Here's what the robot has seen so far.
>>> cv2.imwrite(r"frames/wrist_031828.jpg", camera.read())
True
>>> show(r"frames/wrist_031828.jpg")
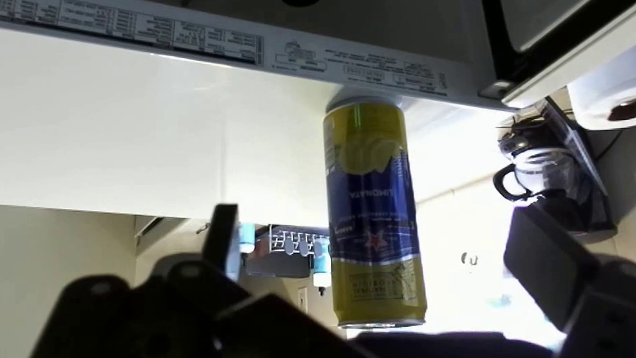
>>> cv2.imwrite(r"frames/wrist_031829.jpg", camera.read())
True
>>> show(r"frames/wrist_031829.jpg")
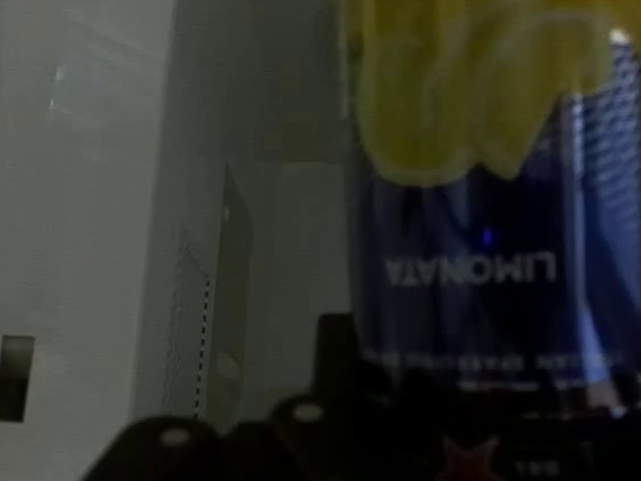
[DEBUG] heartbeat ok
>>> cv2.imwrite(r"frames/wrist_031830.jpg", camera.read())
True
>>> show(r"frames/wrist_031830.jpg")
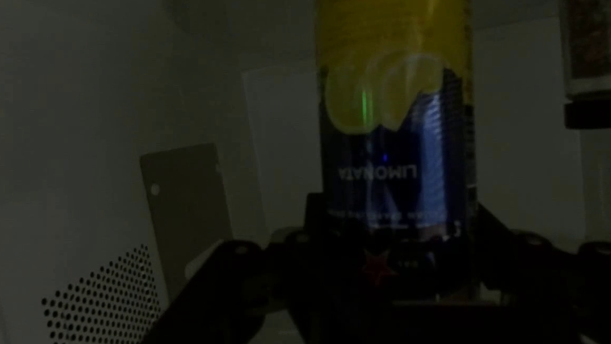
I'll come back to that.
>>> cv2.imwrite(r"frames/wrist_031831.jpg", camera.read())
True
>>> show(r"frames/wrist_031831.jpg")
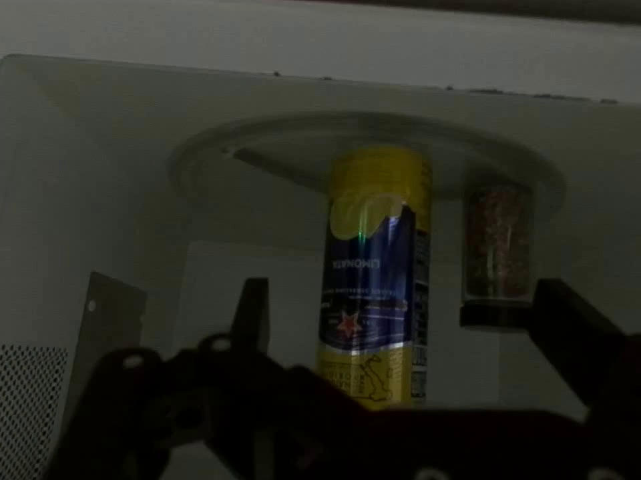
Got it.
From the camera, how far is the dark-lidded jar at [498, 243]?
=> Roughly 301 millimeters.
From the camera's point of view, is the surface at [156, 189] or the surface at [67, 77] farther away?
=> The surface at [156, 189] sits farther back.
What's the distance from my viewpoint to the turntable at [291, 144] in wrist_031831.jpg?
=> Estimated at 291 millimeters.
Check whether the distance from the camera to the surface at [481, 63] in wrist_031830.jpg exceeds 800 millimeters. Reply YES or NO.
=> NO
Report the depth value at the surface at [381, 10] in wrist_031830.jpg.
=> About 126 millimeters.
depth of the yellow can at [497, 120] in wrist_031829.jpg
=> 124 millimeters from the camera.
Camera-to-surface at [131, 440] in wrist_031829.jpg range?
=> 114 millimeters.
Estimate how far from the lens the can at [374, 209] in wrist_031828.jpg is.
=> Close to 305 millimeters.
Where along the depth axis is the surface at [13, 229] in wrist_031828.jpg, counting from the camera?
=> It's about 2170 millimeters away.
